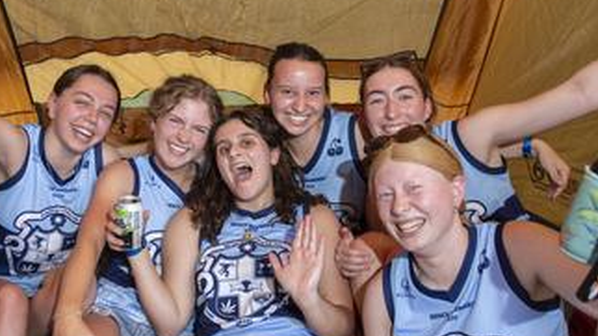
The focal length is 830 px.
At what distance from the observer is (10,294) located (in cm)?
213

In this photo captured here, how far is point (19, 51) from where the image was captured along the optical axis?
3.05 metres

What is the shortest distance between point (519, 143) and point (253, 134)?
0.91 m

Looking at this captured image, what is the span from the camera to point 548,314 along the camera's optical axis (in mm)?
1675

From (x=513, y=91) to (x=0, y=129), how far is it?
185 cm

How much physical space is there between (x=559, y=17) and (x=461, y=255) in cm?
154

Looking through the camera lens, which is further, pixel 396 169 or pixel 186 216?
pixel 186 216

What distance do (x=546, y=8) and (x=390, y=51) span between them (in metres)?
0.59

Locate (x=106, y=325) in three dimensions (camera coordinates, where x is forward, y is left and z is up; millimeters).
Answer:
(2137, 496, -406)

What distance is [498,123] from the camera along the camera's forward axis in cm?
231

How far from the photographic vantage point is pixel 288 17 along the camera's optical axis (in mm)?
3152

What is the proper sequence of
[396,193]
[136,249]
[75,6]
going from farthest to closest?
[75,6] → [136,249] → [396,193]

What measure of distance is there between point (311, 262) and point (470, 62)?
5.07 feet

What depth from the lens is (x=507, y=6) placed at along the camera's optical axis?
3125 mm

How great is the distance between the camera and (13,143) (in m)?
2.33

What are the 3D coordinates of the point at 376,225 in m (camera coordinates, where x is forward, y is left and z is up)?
(2.58, -0.23, -0.17)

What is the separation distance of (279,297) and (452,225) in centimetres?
61

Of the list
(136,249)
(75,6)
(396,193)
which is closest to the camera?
(396,193)

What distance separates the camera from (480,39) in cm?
321

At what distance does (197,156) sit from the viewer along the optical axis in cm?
234

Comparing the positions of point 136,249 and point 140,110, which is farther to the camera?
point 140,110

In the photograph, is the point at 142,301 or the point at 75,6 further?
the point at 75,6

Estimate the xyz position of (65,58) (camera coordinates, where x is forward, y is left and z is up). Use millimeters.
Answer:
(3103, 895, 419)
